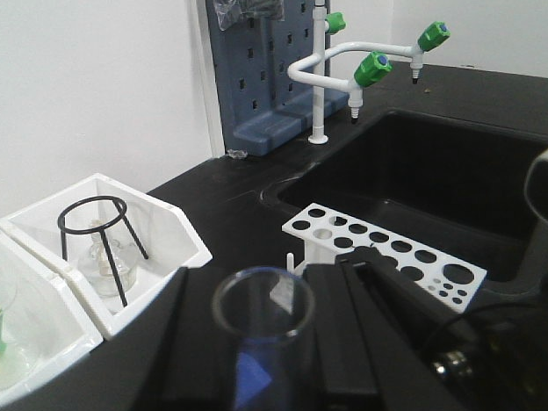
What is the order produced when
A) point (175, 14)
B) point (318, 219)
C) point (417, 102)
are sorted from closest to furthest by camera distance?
point (318, 219), point (175, 14), point (417, 102)

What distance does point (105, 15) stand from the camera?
0.654 m

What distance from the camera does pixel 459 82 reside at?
49.09 inches

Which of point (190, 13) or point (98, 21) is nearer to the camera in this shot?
point (98, 21)

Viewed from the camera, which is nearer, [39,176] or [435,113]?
[39,176]

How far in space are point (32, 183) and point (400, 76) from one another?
1073 millimetres

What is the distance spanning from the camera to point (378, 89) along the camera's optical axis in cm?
123.6

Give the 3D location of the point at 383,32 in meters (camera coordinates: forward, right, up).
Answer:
(1.401, 0.359, 0.569)

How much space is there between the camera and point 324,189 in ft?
3.024

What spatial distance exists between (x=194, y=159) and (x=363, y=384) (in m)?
0.850

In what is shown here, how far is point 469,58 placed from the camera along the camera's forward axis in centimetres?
133.9

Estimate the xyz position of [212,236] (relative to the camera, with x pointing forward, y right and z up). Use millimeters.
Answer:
(696, -97, -51)

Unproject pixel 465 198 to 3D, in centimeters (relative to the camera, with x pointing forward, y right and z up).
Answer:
(103.8, 45.5, 1.8)

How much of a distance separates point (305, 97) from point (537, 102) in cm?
58.5

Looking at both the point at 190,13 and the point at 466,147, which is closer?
the point at 190,13

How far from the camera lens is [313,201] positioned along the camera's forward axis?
2.955 feet

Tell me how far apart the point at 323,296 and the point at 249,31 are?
0.853m

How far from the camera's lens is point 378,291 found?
26.0cm

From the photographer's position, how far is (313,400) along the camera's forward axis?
0.269ft

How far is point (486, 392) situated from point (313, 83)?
640 mm

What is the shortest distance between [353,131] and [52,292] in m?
0.738

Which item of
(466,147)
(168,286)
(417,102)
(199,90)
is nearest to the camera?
(168,286)

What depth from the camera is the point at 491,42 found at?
4.199 ft
